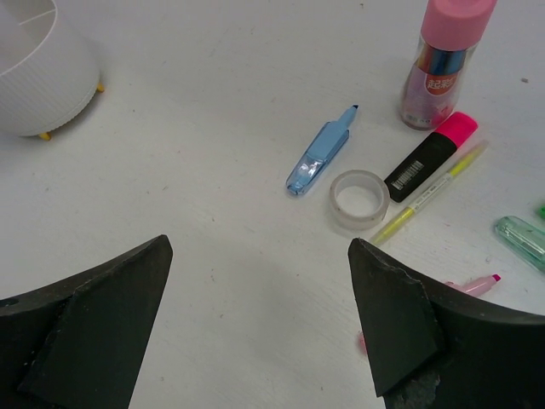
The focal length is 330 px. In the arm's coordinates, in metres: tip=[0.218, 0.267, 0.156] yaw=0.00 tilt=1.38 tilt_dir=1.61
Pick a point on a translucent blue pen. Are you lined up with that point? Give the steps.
Translucent blue pen: pixel (334, 134)
Spot straight below the gripper: (295, 310)
Gap right in the picture ~ 0.044 m
Gap up in the picture ~ 0.161 m
Picture right, in the arm's axes = (cos(yaw), sin(yaw)) = (cos(0.00), sin(0.00)) = (1.000, 0.000)
Picture up, in the arm's axes = (-sin(yaw), cos(yaw)) = (0.000, 1.000)
Move = gap right * picture right + gap up * picture up = 0.044 * (1.000, 0.000) + 0.161 * (0.000, 1.000) = (0.044, 0.161) m
Target = tip + move = (0.218, 0.267) + (0.044, 0.161) = (0.262, 0.428) m
Distance to move = sqrt(0.044**2 + 0.161**2) = 0.167 m
Lined up (within 0.02 m)? 0.167 >= 0.02, so no
